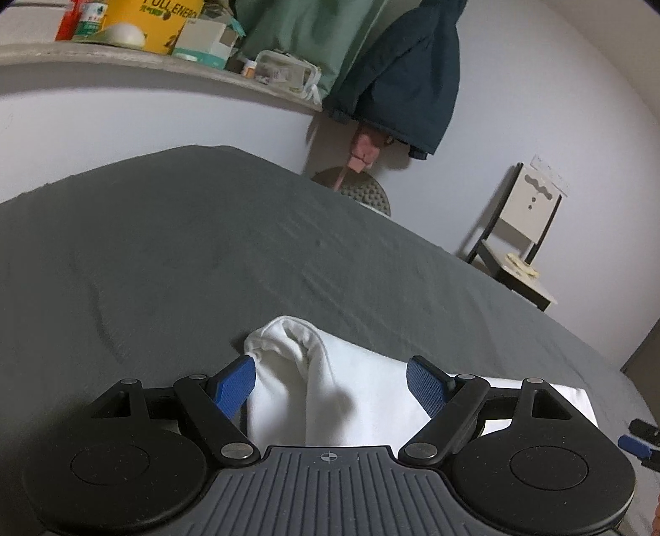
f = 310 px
[INFO] pixel 91,285 camera depth: 165 millimetres
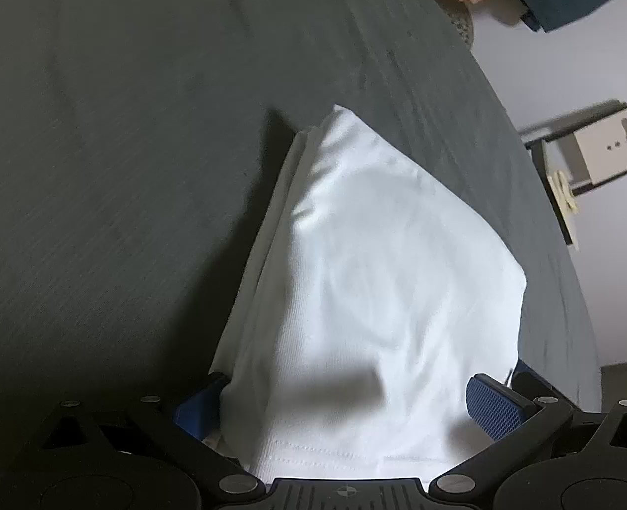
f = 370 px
[INFO] pixel 312,388 camera depth: 121 millimetres
